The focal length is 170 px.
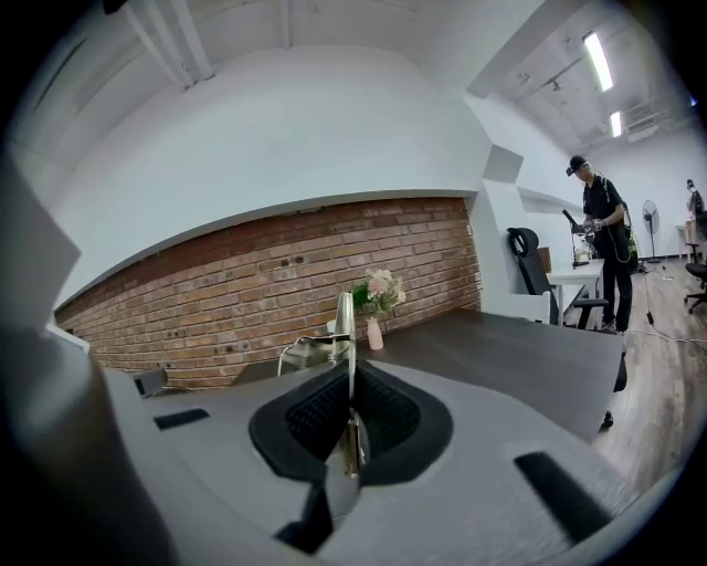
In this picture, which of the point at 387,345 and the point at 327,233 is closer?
the point at 387,345

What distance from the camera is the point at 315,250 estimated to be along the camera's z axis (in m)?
0.774

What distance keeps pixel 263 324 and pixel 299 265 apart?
0.333 m

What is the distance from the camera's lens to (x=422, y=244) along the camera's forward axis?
0.872m

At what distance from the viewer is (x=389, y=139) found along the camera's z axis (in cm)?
70.6

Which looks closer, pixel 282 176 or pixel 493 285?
pixel 282 176

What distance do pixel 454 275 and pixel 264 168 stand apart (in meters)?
1.137

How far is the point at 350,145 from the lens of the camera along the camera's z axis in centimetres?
66.9

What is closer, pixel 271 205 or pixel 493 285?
pixel 271 205

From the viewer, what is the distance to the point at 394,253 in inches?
33.15

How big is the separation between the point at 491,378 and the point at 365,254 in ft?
2.269

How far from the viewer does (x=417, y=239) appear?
2.847 feet

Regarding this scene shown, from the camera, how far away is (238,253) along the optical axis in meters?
0.706

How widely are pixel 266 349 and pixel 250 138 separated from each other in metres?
1.041

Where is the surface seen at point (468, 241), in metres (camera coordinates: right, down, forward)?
(0.729, -0.238, 0.936)

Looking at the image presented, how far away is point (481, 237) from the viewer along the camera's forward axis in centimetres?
88.5

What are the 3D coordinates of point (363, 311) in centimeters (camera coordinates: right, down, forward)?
(4.1, 15.8, 79.4)

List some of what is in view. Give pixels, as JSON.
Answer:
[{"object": "box", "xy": [307, 352]}]
